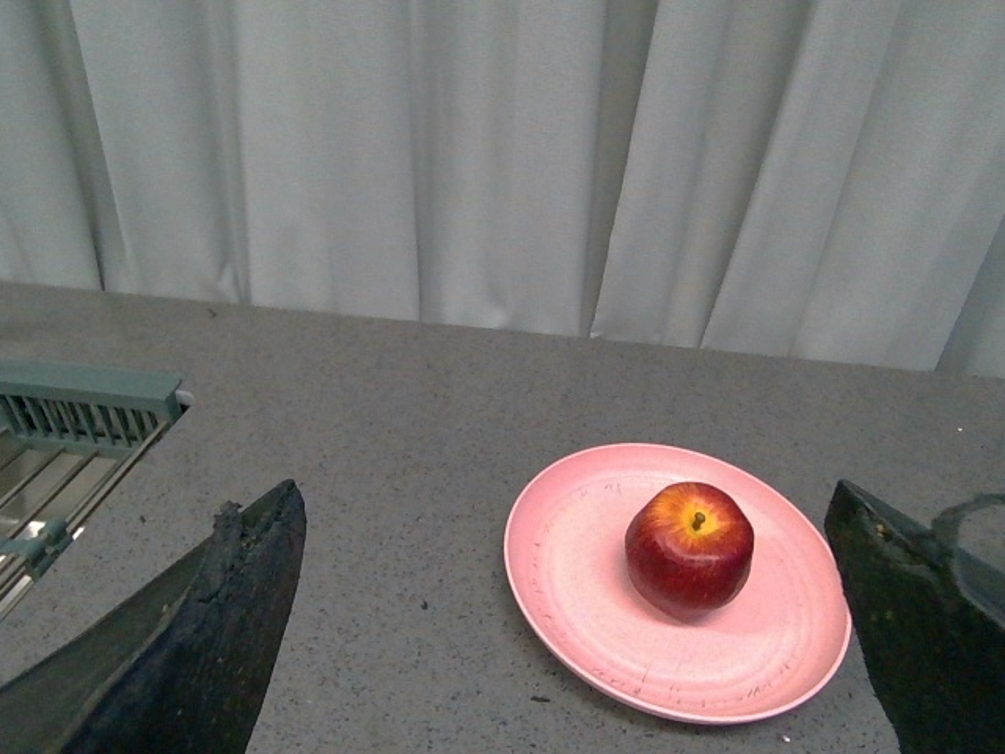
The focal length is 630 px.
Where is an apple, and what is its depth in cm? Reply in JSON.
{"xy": [688, 542], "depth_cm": 37.6}
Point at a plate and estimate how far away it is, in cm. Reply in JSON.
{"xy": [759, 655], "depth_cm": 38.9}
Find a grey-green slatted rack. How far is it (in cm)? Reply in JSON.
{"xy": [79, 424], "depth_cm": 63.3}
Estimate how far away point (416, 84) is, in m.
0.615
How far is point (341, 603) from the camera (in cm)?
41.3
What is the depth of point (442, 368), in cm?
66.5
